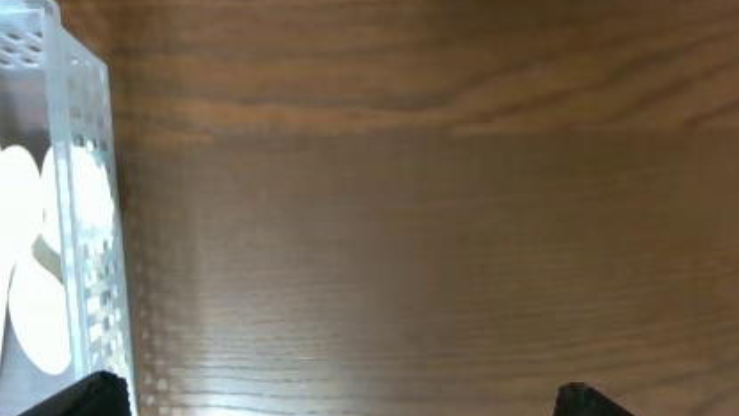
| the spot at (342,118) z distance from camera | 34.4 centimetres |
| estimated depth of the spot at (125,114) | 33.2 centimetres |
| depth to the spot at (159,157) | 33.6 centimetres |
| the spot at (462,207) camera depth | 35.2 centimetres |
| the spot at (342,118) to the spot at (462,207) straight line | 8.9 centimetres |
